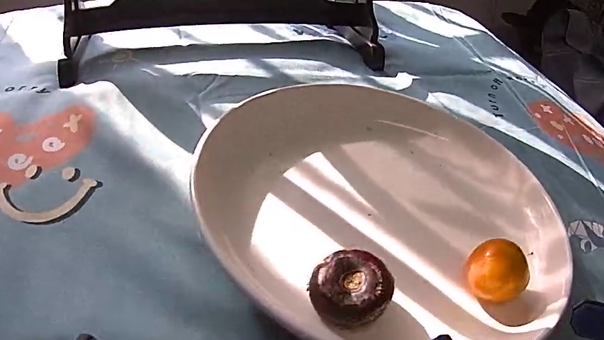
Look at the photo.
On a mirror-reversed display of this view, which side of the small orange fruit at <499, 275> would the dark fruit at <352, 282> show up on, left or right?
Right
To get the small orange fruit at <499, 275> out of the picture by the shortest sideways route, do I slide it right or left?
Right
